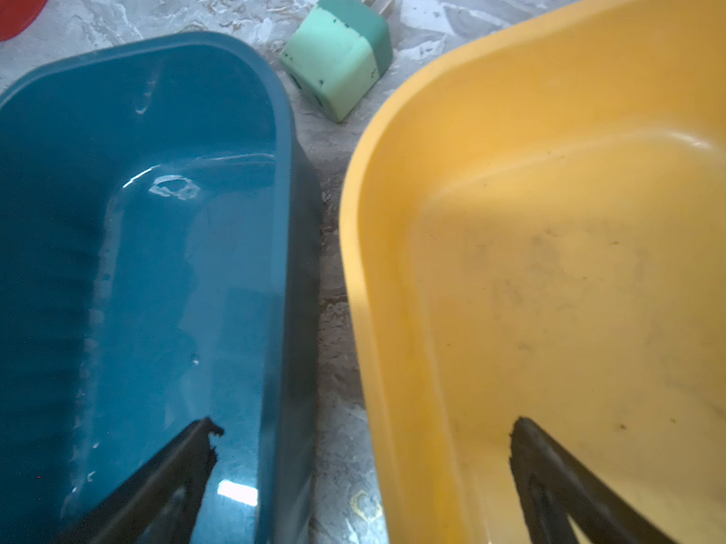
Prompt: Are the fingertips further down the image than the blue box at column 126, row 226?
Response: Yep.

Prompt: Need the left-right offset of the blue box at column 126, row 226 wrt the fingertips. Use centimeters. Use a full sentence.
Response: The horizontal offset in the image from the tool tip to the blue box at column 126, row 226 is 15 centimeters left.

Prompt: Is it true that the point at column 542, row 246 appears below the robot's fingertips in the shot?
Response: Nope.

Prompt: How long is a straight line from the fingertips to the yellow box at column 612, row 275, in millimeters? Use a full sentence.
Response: Measured from the fingertips, the yellow box at column 612, row 275 is 116 millimeters away.

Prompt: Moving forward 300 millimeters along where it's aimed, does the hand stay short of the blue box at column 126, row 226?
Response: nope

